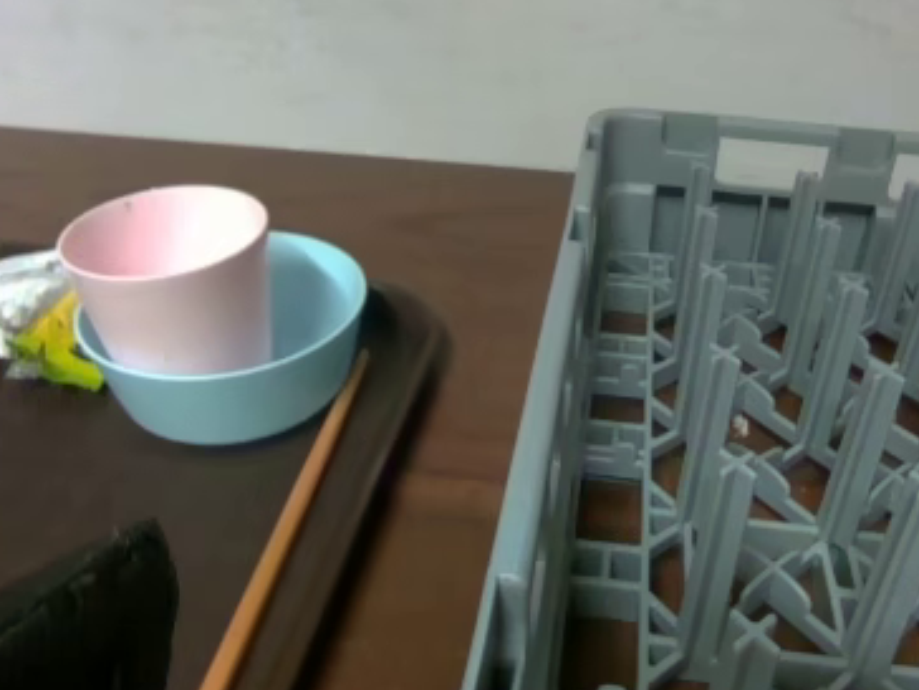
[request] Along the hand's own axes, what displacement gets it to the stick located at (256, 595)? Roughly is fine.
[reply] left: 10cm / down: 14cm / forward: 14cm
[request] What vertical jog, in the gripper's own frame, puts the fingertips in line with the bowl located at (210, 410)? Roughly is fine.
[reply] down: 11cm
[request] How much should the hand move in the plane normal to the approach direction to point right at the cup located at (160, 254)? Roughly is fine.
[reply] left: 17cm / down: 6cm
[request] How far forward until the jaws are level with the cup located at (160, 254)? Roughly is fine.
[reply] about 25cm
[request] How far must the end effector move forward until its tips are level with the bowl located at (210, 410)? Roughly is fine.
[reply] about 20cm
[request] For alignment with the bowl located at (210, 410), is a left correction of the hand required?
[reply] yes
